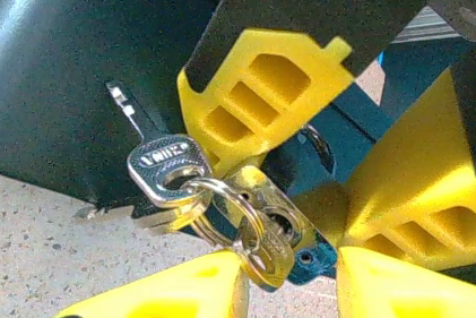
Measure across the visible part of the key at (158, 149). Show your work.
Physical size: about 1.5 cm
Opposite edges: (126, 160), (193, 139)
Size in the image = sqrt((193 - 126)^2 + (160 - 139)^2) = 70 px
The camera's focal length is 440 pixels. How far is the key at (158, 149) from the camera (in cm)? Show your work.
Depth = focal length * physical size / size in the image = 440 * 1.5 / 70 = 9.4 cm
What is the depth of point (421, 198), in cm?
8.5
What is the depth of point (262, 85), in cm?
8.1
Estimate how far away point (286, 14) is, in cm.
6.8
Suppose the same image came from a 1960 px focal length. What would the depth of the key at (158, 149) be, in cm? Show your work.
Depth = focal length * physical size / size in the image = 1960 * 1.5 / 70 = 42.0 cm
